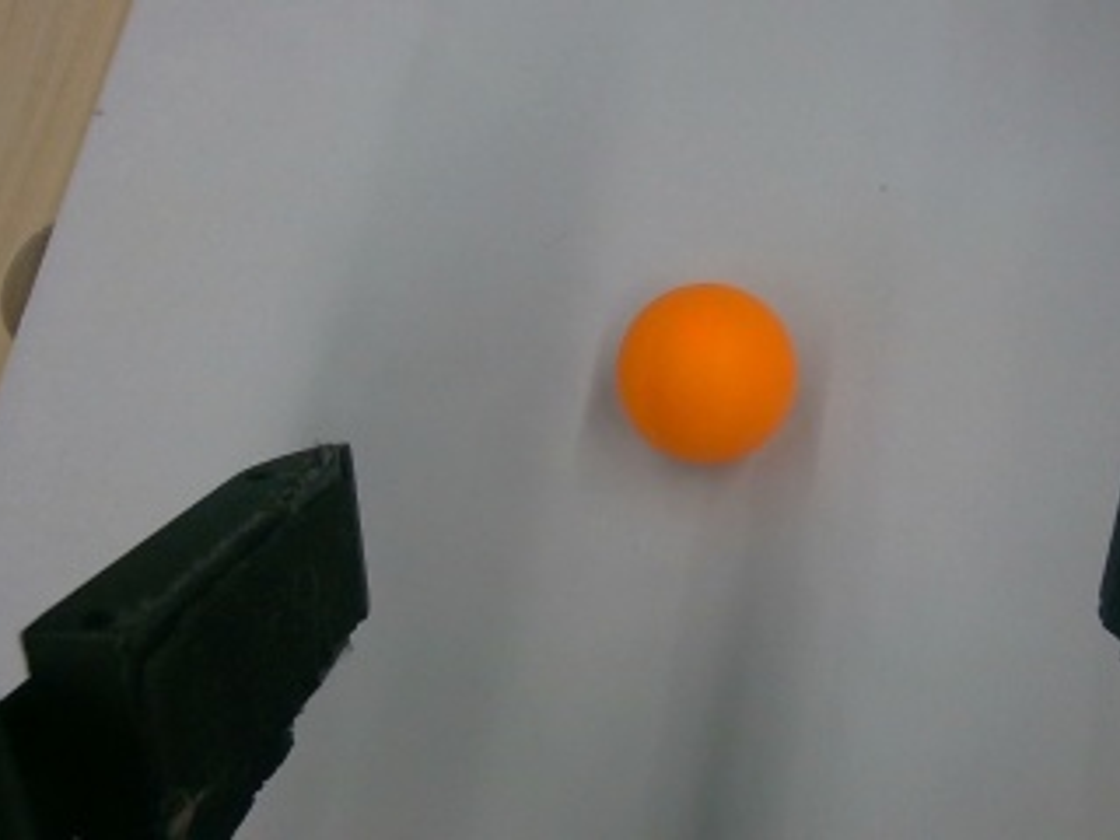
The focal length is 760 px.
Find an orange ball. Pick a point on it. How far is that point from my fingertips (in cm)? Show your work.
Where the fingertips would meet: at (729, 470), depth ≈ 11.4 cm
Orange ball: at (708, 348), depth ≈ 15.8 cm
Ahead = object depth - fingertip depth = 15.8 - 11.4 = 4.4 cm
Right of the fingertips ≈ -0.1 cm
Down from the fingertips ≈ -2.2 cm
Distance = √(ahead² + right² + down²) = √(4.4² + (-0.1)² + (-2.2)²) = 4.9 cm
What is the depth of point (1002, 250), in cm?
19.3
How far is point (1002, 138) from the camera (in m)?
0.20
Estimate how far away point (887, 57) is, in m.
0.21
